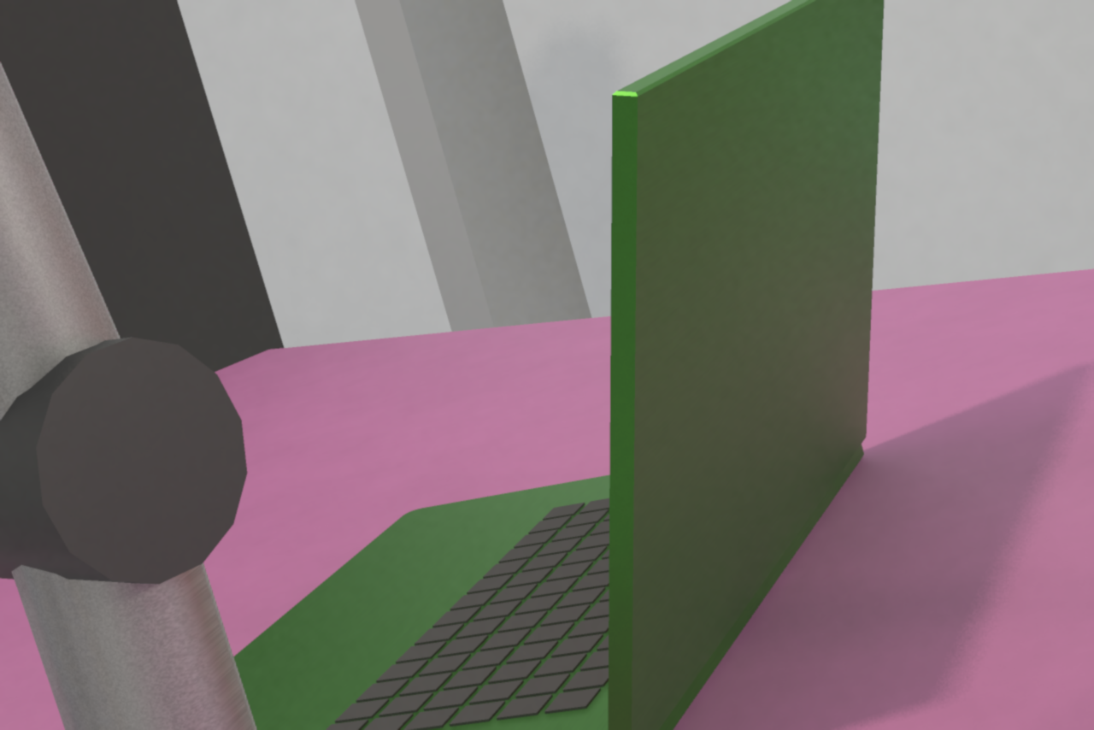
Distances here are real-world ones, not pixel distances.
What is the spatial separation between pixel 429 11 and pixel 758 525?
1705mm

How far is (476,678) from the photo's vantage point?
2.781 ft

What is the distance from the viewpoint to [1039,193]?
11.740 feet

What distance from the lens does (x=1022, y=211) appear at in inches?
141.41

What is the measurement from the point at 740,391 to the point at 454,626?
17.9cm

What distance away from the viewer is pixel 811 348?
3.026 ft

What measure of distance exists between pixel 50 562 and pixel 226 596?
1.595 feet

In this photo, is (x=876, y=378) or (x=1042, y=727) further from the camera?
(x=876, y=378)

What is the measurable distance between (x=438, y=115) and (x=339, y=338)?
58.01 inches

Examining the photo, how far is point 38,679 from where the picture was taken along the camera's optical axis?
42.25 inches

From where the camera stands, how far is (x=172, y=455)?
654 mm

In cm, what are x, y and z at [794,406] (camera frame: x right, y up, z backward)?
(9.9, -1.7, -90.3)

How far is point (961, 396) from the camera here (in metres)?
1.108

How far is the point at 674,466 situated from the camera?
2.440 feet

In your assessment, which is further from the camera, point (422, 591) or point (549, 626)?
point (422, 591)

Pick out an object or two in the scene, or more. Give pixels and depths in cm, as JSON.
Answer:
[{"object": "laptop", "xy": [691, 424], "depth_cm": 75.8}]

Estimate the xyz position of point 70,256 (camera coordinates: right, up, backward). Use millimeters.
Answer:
(-138, 31, -652)

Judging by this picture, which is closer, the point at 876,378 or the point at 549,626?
the point at 549,626
